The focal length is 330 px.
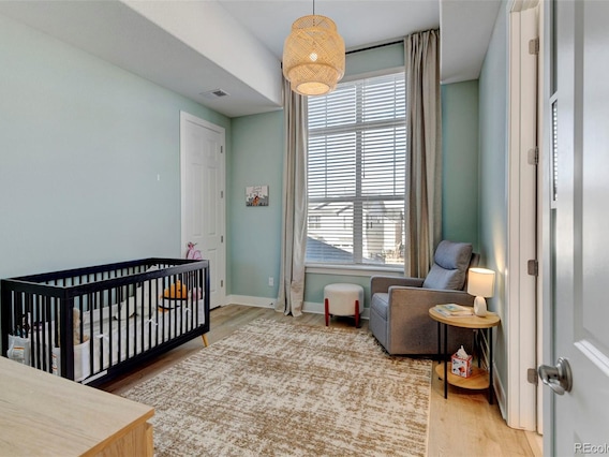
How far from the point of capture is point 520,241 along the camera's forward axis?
6.13 ft

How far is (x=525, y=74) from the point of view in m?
1.85

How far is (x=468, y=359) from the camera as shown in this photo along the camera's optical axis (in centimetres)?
233

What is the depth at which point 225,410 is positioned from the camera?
2.01 metres

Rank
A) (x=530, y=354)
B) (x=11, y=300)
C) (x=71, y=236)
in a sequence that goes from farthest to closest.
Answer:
(x=71, y=236) → (x=11, y=300) → (x=530, y=354)

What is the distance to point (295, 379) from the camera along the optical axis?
7.98 feet

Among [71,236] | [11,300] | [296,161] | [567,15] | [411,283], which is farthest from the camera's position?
[296,161]

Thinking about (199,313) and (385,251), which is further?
(385,251)

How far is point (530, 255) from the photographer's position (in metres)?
1.85

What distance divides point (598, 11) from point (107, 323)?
306cm

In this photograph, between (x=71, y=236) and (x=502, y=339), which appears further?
(x=71, y=236)

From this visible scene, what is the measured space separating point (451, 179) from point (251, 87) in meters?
2.43

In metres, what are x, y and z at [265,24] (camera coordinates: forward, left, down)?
(3.43, 0.41, -2.14)

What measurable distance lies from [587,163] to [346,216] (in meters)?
3.52

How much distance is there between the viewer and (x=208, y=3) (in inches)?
115

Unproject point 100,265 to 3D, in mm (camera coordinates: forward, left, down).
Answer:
(2874, 1810, 328)

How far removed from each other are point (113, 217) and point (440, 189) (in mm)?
3304

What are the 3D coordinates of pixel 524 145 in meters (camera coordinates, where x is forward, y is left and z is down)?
(1.86, -1.24, -0.47)

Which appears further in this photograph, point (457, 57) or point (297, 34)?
point (457, 57)

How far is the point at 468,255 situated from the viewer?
2853 mm

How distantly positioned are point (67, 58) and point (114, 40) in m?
0.43

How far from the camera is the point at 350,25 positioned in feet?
11.4

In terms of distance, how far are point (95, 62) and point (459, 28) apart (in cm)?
300
